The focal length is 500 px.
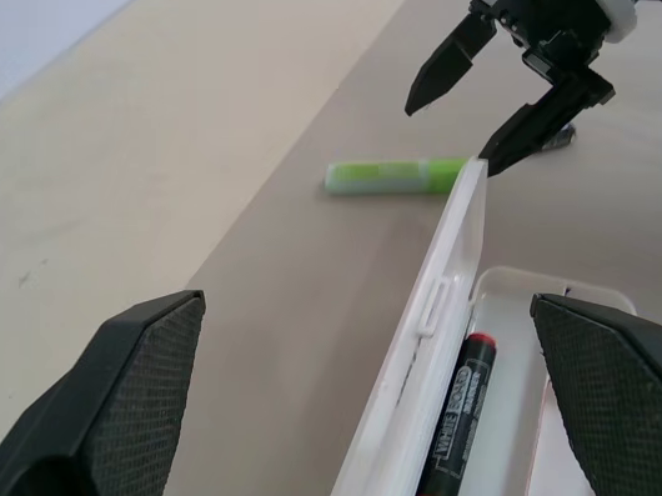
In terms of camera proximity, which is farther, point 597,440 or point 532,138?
point 532,138

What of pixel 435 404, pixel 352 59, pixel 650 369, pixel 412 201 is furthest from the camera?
pixel 352 59

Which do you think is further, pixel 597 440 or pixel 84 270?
pixel 84 270

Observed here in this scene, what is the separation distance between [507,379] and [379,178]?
0.17m

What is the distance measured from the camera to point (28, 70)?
1.849ft

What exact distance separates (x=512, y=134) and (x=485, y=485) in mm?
192

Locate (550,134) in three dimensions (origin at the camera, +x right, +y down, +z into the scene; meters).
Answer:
(0.127, -0.066, 0.284)

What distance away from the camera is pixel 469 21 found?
1.014 ft

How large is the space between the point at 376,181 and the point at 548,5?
0.500 feet

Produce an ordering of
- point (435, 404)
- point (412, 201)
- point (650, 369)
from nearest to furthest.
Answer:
point (650, 369) → point (435, 404) → point (412, 201)

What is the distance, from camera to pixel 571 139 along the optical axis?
35.9 centimetres

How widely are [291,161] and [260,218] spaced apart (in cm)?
6.4

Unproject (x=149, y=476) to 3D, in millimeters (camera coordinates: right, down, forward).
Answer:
(-27, 34, 71)

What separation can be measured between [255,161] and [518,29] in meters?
0.23

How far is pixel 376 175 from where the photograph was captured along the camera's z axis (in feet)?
1.19

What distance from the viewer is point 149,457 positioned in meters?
0.07

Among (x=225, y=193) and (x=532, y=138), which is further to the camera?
(x=225, y=193)

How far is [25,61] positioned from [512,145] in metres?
0.54

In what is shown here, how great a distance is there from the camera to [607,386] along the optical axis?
75 mm

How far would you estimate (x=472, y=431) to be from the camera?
0.765 ft

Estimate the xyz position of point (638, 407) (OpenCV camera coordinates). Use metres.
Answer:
(0.043, 0.022, 0.067)

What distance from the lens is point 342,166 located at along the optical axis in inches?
14.92

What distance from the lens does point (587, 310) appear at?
8.5 cm
